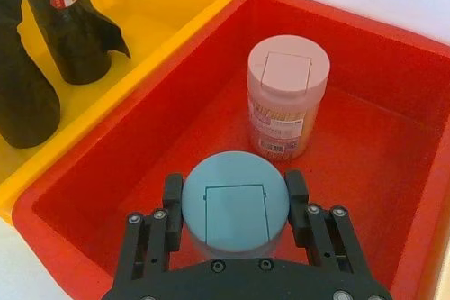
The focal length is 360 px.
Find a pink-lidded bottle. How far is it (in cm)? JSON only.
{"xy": [286, 95], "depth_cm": 20.4}
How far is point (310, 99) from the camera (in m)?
0.210
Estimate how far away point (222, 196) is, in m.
0.154
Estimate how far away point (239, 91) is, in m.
0.310
